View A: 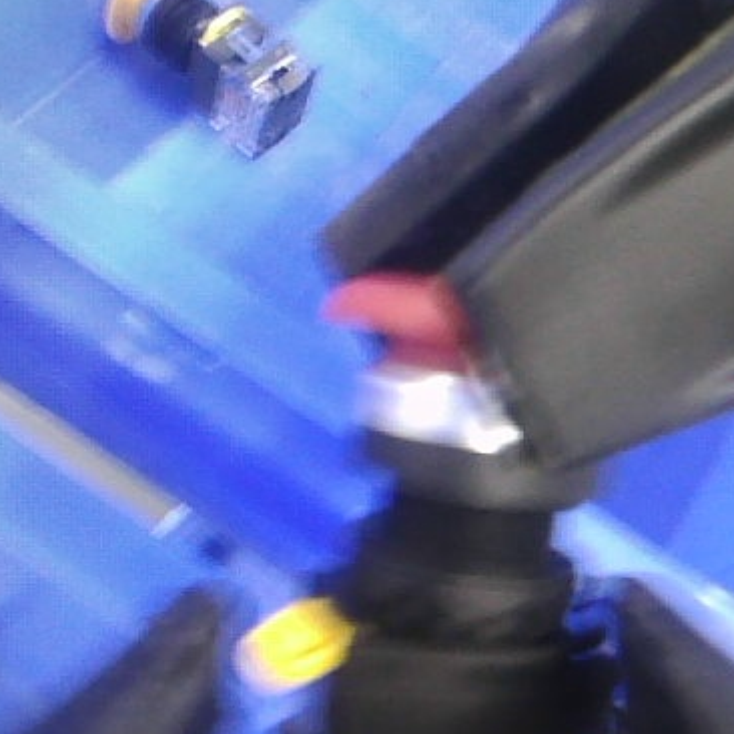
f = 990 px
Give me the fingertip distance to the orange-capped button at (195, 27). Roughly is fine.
roughly 0.32 m

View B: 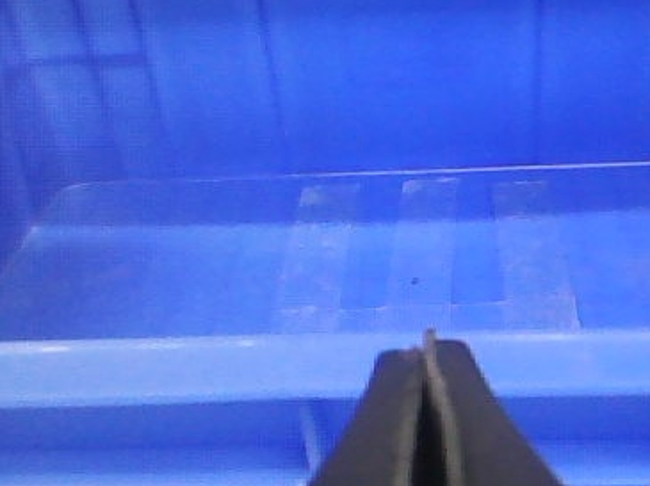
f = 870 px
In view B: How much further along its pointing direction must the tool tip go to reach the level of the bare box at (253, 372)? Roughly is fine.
roughly 0.03 m

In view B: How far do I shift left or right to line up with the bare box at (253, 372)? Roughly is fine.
0.03 m to the left

